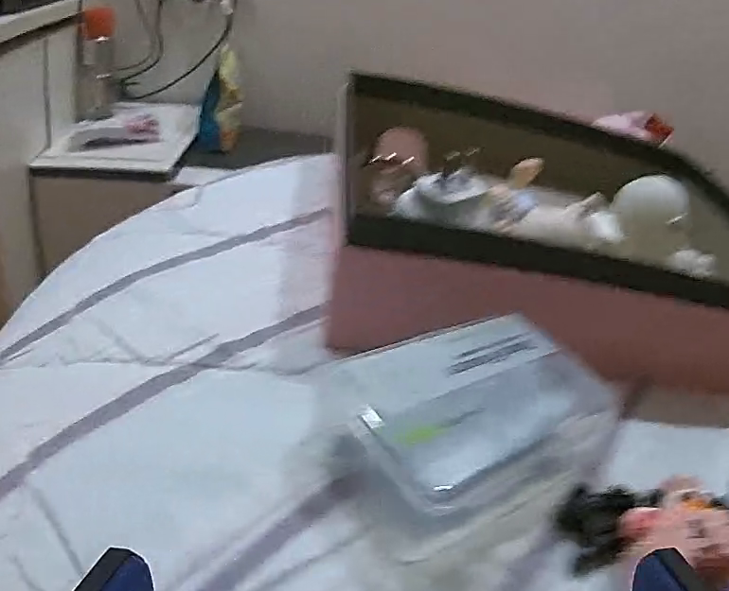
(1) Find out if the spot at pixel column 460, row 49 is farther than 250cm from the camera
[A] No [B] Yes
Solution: A
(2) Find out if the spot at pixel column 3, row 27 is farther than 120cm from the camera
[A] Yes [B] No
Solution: B
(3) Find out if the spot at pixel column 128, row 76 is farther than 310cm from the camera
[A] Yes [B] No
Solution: B
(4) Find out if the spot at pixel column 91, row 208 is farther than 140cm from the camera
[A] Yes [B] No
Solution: B
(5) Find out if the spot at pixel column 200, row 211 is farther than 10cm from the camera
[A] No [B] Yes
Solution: B
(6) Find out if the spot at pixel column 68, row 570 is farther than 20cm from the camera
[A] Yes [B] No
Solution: B
